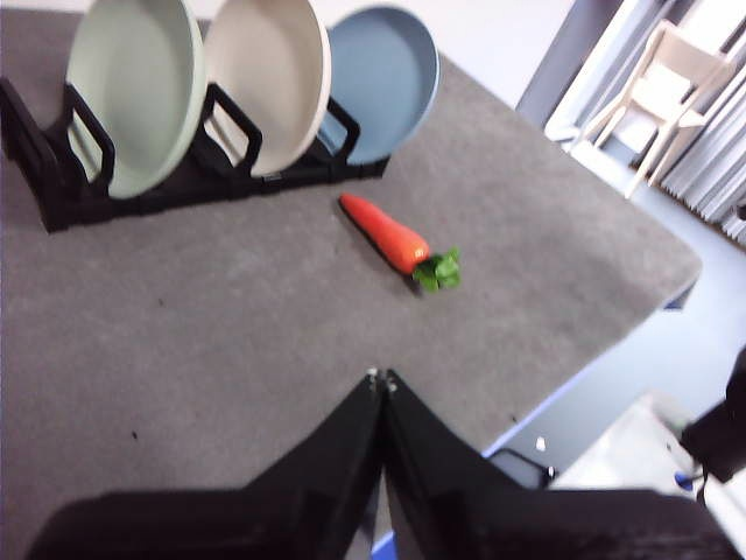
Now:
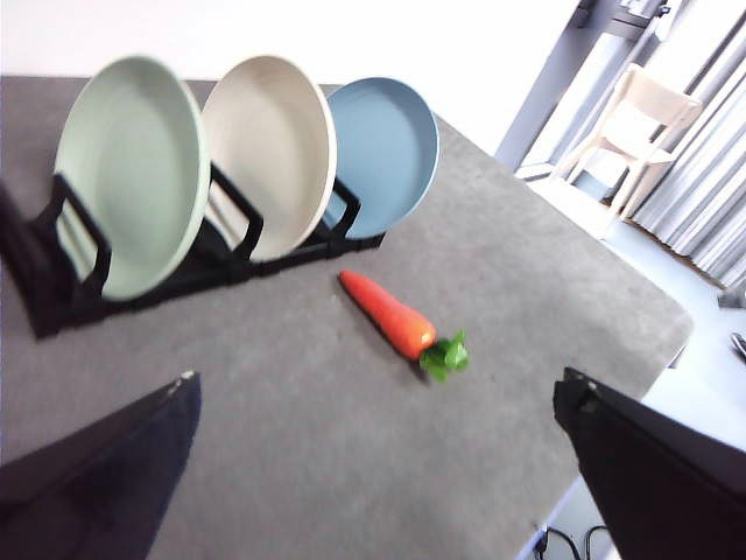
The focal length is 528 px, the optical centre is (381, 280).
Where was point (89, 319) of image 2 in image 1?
[97, 218]
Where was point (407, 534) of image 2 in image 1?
hidden
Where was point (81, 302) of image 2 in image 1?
[89, 201]
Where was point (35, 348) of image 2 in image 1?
[46, 238]
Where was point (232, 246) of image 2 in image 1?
[233, 163]
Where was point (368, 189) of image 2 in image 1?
[370, 116]
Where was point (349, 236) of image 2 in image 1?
[350, 161]
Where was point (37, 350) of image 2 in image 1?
[48, 240]
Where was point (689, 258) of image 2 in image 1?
[719, 225]
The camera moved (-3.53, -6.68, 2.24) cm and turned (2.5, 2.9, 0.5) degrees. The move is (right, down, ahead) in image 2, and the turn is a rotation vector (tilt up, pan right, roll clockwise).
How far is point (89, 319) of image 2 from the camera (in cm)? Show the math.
Match in image 1: (97, 218)
Lens distortion: small
Without the rotation = (97, 218) rotated by (-2.5, -2.9, -0.5) degrees = (62, 242)
Shift in y = 242 − 319 = -77 px
Pixels from centre = 242 − 280 = -38 px
Depth = (focal length × move down − pixels from centre × move ahead) ÷ shift = (528 × (-6.68) − (-38) × 2.24) ÷ (-77) = (-3527.04 − (-85.12)) ÷ (-77) = -3441.92 ÷ (-77) = 44.7 cm
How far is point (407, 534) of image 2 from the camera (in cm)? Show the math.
Match in image 1: hidden, so can't triangulate
Depth ≈ 41.8 cm
